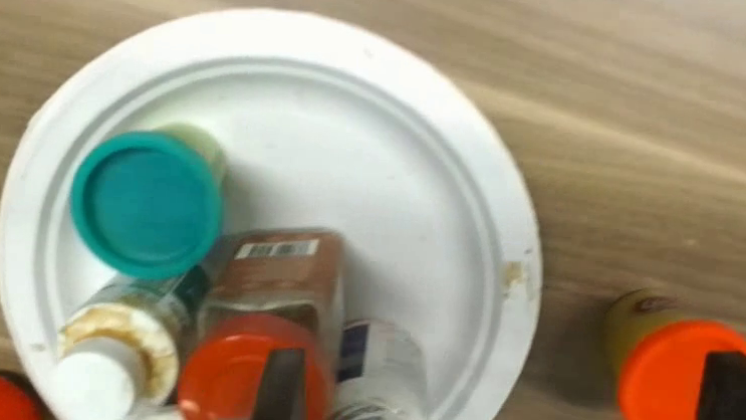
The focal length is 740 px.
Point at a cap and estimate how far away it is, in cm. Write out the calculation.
Pixel: (146, 190)
Edges: (93, 150), (201, 258)
Span in pixels = √((201 − 93)² + (258 − 150)²) = 153 px
True span ≈ 5.0 cm
Depth = focal length × true span / span in pixels = 740 × 5.0 / 153 = 24.2 cm
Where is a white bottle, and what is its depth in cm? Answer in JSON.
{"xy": [123, 333], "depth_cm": 24.1}
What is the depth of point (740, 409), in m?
0.14
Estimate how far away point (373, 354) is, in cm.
28.5
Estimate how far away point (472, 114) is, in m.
0.27
